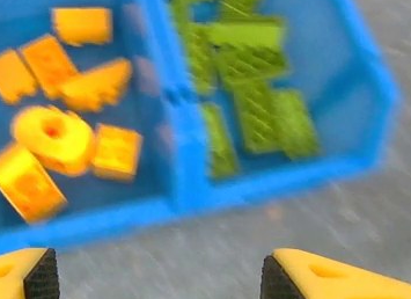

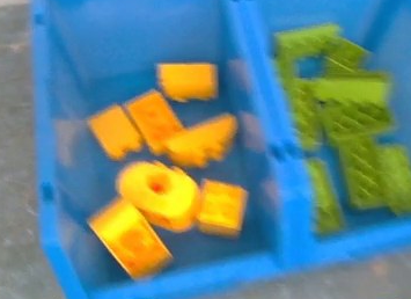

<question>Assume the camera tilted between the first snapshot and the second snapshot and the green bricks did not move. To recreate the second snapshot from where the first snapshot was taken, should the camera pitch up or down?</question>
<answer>up</answer>
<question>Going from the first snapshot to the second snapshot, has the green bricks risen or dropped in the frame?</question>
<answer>dropped</answer>
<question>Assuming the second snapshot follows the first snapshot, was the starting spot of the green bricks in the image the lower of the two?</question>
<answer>no</answer>
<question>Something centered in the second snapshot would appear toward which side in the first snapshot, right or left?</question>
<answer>left</answer>
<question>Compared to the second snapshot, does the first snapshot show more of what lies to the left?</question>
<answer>no</answer>
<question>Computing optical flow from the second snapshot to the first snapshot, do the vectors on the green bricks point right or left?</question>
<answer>left</answer>
